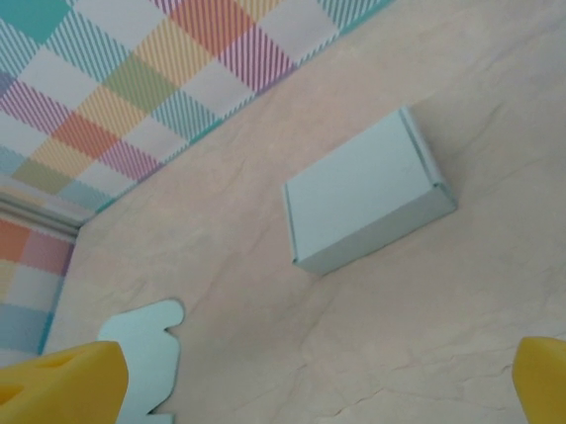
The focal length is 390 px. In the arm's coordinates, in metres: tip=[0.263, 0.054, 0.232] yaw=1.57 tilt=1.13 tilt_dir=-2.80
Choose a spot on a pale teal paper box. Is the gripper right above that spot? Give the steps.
Pale teal paper box: at (379, 187)
Going straight down, the gripper lands at: (522, 419)
Offset right in the image ~ -0.059 m
Offset up in the image ~ 0.182 m
Image right, in the arm's axes = (cos(yaw), sin(yaw)) = (cos(1.57), sin(1.57)) = (0.001, 1.000)
Image up, in the arm's axes = (-sin(yaw), cos(yaw)) = (-1.000, 0.001)
Move = offset right * image right + offset up * image up = -0.059 * (0.001, 1.000) + 0.182 * (-1.000, 0.001) = (-0.182, -0.059) m
Goal = tip + move = (0.263, 0.054) + (-0.182, -0.059) = (0.081, -0.005) m
Distance to move = sqrt((-0.182)**2 + (-0.059)**2) = 0.191 m
Lined up (within 0.02 m)? 0.191 >= 0.02, so no
